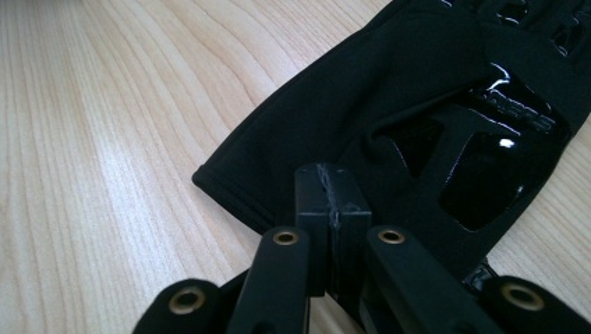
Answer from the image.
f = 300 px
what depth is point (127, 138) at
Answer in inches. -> about 5.2 inches
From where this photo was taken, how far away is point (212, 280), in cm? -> about 10.5 centimeters
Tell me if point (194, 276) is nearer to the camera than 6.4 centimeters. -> no
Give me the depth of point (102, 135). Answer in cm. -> about 13.2 centimeters
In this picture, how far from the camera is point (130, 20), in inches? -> about 6.5 inches
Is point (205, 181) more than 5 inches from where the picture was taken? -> no
